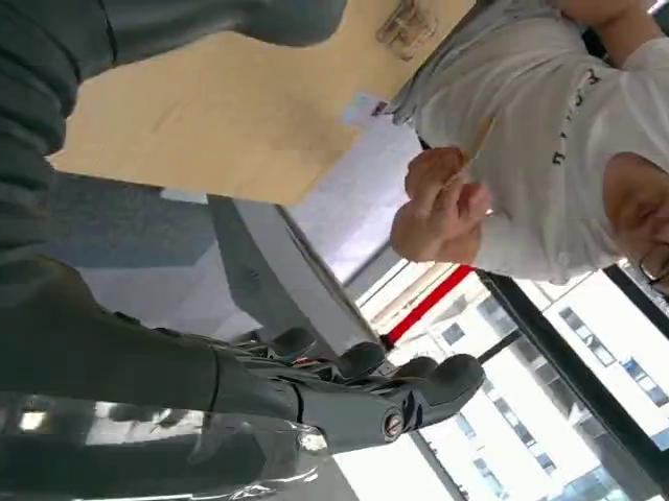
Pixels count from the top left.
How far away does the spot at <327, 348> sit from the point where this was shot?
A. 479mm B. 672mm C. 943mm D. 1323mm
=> D
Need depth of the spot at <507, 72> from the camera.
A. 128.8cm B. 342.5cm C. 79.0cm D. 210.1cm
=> C
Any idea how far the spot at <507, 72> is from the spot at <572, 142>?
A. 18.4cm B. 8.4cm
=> A
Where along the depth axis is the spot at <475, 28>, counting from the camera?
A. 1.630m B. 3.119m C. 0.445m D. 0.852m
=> D
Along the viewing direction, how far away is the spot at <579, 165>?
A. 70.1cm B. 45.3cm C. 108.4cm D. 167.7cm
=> A
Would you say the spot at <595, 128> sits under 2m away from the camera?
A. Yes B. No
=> A
